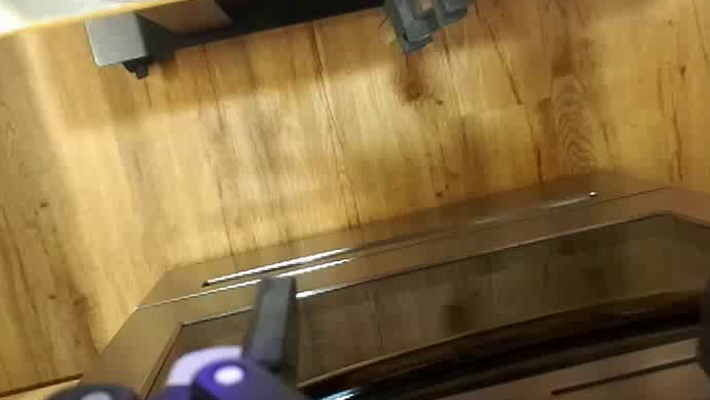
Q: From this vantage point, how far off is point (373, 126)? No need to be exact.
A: Around 1.3 m.
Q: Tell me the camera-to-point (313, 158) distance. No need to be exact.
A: Depth: 1.3 m.
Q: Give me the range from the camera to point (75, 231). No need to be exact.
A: Roughly 1.2 m from the viewpoint.
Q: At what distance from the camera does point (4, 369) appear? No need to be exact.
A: 1.2 m from the camera.
